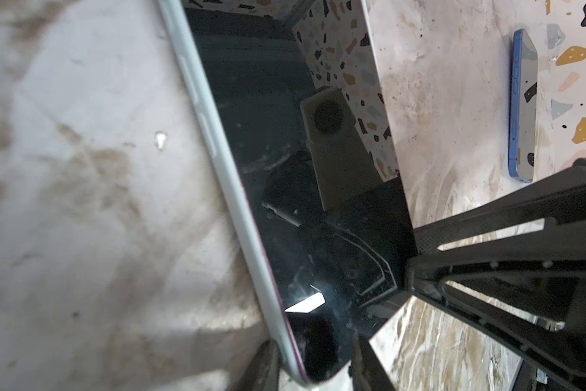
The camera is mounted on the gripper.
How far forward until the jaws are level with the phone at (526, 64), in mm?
265 mm.
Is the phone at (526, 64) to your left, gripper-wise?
No.
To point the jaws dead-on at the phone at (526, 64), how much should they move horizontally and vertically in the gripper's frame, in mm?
231 mm right; 67 mm up.
